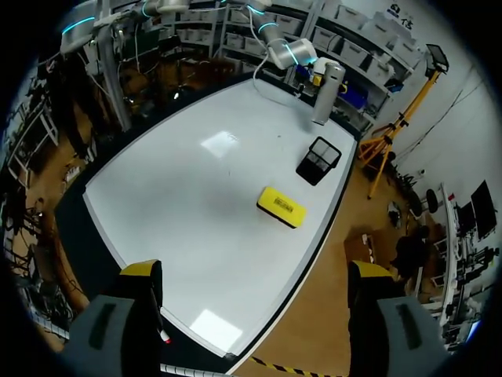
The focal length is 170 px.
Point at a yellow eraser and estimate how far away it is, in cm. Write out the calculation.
Position in the image: (281, 207)
Endpoints: (261, 195), (302, 219)
Span in the image = √((302 − 261)² + (219 − 195)²) = 48 px
Actual span ≈ 10.6 cm
Depth = focal length × actual span ÷ span in the image = 170 × 10.6 ÷ 48 = 37.5 cm
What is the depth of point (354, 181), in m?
1.587
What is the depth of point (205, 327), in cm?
23.3
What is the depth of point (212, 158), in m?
0.419
